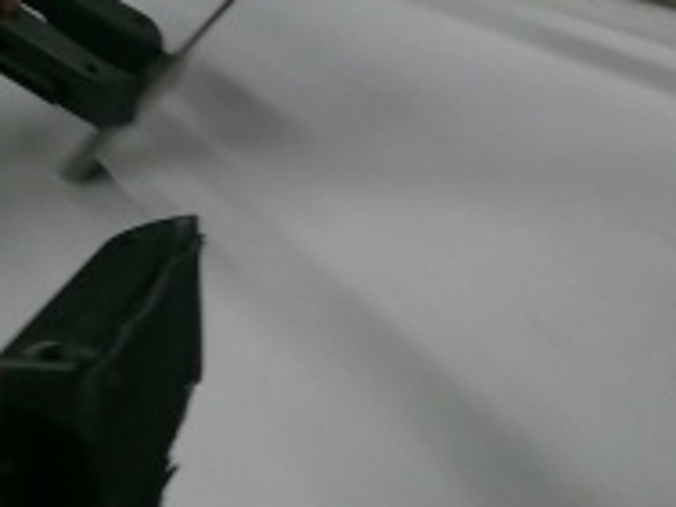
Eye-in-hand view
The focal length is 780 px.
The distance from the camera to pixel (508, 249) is 205 millimeters.
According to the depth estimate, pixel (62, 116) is 344 millimeters from the camera.
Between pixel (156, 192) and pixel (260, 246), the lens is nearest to pixel (260, 246).
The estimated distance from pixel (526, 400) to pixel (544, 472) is 17 millimeters.
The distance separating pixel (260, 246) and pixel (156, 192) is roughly 60 millimeters.
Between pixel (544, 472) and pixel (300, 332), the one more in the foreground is pixel (544, 472).
